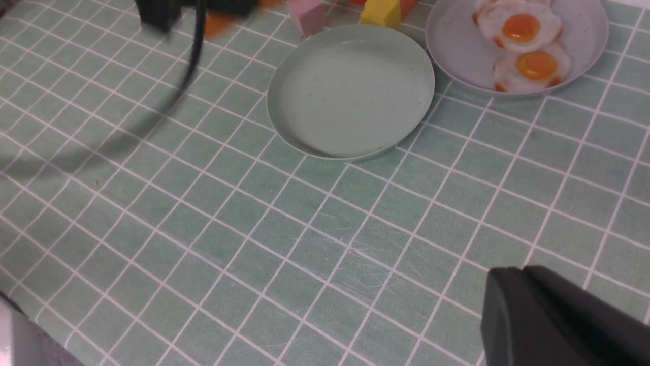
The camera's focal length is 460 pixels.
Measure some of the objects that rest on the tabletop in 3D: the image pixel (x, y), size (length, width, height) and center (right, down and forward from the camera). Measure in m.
1. gray plate: [355, 92]; [0.177, 0.176, 0.017]; [0.028, -0.104, 0.524] m

